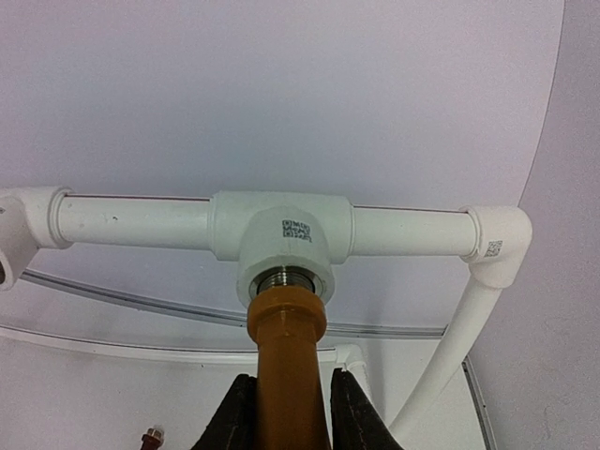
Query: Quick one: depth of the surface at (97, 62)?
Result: Depth: 40.0cm.
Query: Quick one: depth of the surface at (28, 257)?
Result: Depth: 13.3cm.
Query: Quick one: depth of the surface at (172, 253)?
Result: Depth: 56.3cm.
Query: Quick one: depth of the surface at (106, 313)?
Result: Depth: 56.2cm.
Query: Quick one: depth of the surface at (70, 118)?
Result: Depth: 44.8cm.
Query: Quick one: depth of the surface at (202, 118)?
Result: Depth: 44.2cm.
